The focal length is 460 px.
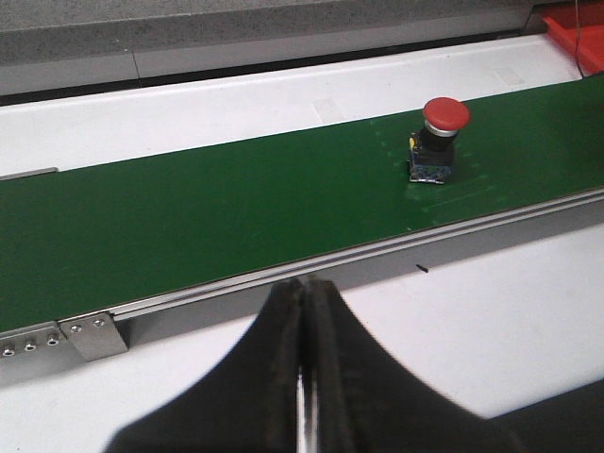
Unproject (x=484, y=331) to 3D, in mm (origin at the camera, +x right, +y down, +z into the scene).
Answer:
(161, 111, 411)

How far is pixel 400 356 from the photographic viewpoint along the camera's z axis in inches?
15.54

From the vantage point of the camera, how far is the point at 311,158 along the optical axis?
443 millimetres

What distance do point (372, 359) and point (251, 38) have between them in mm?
568

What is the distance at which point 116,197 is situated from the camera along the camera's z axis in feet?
1.316

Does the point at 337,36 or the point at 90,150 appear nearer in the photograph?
the point at 90,150

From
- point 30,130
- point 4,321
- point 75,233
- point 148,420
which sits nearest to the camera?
point 148,420

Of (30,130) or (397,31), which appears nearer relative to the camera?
(30,130)

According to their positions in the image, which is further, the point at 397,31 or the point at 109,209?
the point at 397,31

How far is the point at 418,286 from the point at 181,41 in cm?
39.9

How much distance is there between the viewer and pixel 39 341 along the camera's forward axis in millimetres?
326

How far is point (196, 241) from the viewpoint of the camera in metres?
0.376

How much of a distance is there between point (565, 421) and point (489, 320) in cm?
9.3

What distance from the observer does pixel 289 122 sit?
1.898 ft

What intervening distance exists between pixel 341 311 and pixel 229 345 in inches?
12.62

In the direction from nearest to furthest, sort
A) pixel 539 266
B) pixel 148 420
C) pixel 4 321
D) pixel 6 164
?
pixel 148 420 < pixel 4 321 < pixel 539 266 < pixel 6 164

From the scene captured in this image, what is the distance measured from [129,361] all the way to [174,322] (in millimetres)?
46

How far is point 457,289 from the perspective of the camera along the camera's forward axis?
0.438 meters

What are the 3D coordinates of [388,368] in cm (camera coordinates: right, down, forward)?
(1.4, 2.7, 7.7)

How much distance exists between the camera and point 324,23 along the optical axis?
23.61 inches

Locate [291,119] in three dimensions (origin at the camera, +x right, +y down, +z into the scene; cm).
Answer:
(-1.5, -10.9, 58.3)

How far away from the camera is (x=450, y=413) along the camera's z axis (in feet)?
0.212

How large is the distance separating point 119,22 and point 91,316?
0.350m
